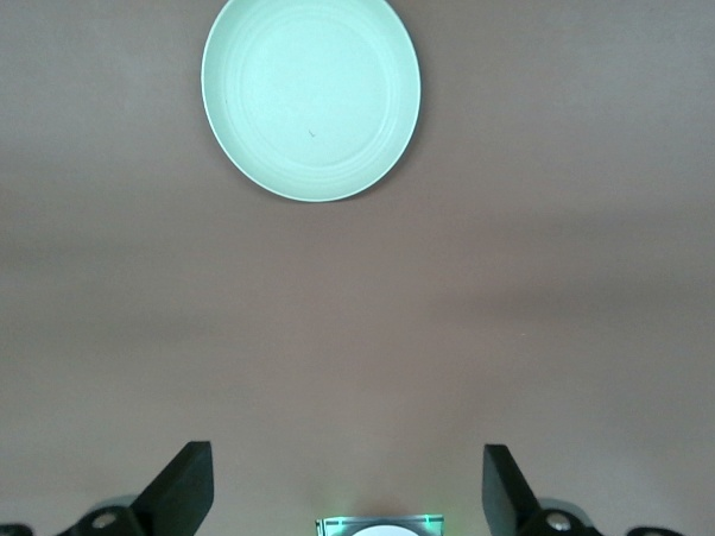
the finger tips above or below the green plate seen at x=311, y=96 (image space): below
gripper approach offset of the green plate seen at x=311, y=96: 36.2cm
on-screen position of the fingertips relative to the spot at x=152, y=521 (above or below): above
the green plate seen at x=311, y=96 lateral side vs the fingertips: left
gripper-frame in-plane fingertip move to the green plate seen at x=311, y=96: left 6.3cm, up 22.6cm
